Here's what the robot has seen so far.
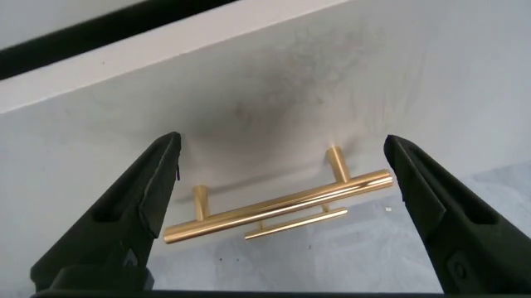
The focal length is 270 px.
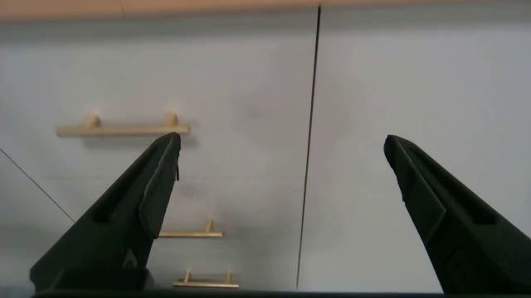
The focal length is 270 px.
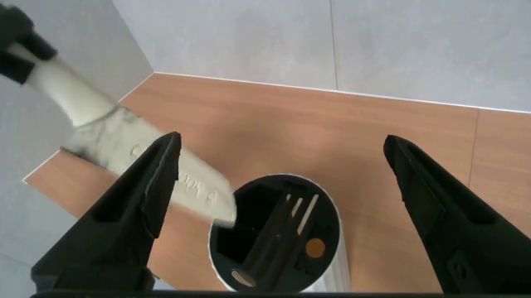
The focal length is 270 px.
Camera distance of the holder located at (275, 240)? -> ~295 millimeters
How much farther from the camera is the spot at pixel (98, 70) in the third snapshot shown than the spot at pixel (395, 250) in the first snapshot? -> 411 millimeters
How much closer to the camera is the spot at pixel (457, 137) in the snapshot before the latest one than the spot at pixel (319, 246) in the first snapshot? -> 233 millimeters
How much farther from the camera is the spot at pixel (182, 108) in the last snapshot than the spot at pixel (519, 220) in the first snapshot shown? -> 436 millimeters
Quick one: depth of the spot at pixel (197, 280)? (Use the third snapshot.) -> ~494 millimeters
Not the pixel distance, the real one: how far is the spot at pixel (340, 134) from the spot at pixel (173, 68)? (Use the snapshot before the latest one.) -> ~214 millimeters
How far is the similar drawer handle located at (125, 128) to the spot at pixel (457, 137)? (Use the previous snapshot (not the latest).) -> ~412 millimeters
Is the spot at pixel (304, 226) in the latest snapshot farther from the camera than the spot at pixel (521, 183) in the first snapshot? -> no
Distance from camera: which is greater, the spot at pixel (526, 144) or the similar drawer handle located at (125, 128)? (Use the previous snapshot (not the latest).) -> the spot at pixel (526, 144)
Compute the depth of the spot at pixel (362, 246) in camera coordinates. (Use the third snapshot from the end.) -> ~569 millimeters
